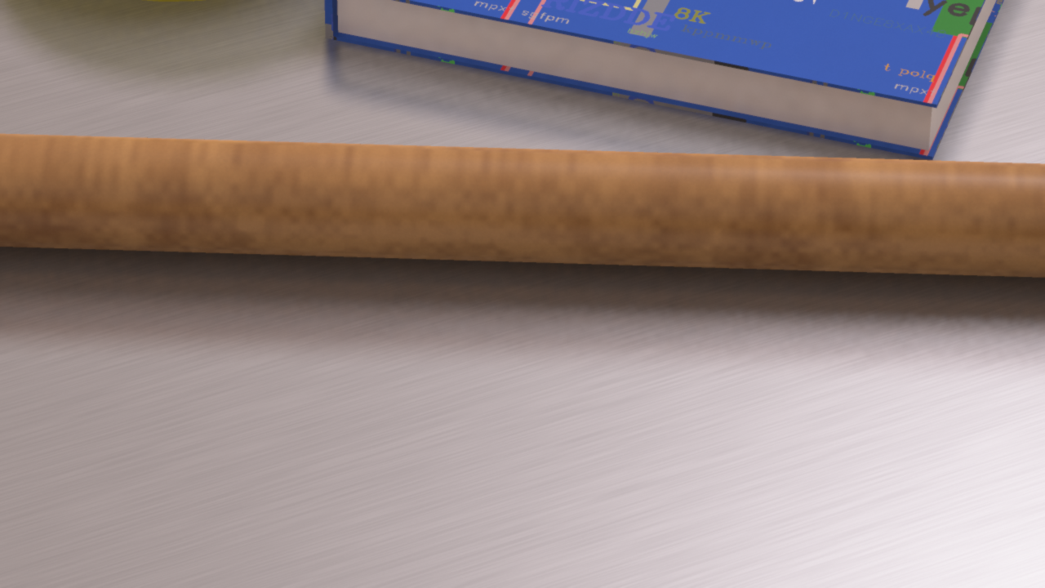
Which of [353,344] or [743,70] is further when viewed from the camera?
[743,70]

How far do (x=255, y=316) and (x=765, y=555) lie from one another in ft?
0.43

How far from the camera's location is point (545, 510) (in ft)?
2.82

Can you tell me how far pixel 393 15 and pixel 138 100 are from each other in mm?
64

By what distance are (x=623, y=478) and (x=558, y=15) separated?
149 mm

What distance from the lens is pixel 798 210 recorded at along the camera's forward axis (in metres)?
0.91

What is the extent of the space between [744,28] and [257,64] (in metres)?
0.12

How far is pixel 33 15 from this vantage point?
1.00m

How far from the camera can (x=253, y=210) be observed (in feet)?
2.98

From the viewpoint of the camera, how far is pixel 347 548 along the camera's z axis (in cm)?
84.9

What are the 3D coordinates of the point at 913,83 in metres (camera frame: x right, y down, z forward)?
(0.089, -0.048, 0.952)

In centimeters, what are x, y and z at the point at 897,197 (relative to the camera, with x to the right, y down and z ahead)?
(8.1, -2.1, 90.5)

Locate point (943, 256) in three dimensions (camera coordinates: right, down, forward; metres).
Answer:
(0.092, -0.008, 0.907)

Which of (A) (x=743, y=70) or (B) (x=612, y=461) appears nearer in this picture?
(B) (x=612, y=461)

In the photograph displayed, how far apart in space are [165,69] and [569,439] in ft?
0.54

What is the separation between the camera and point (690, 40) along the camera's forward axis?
3.166 ft

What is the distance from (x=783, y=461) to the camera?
871 millimetres

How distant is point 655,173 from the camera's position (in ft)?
2.98

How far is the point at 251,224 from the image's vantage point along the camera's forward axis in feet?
2.99

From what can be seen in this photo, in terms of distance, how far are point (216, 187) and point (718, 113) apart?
0.13 m
